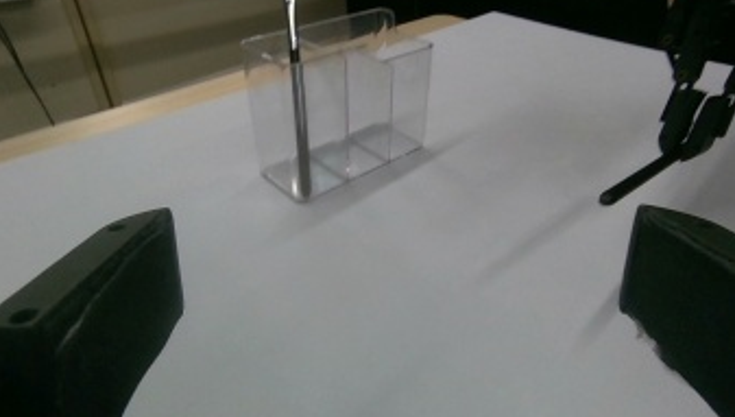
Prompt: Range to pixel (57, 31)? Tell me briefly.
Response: 1228 millimetres.

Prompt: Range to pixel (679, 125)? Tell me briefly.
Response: 282 millimetres.

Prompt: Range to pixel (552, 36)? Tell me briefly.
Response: 625 millimetres.

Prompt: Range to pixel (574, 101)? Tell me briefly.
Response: 465 millimetres.

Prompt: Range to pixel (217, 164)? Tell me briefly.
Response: 369 millimetres.

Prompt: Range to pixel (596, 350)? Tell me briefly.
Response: 237 millimetres.

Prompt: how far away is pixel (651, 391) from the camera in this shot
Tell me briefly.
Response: Roughly 220 millimetres.

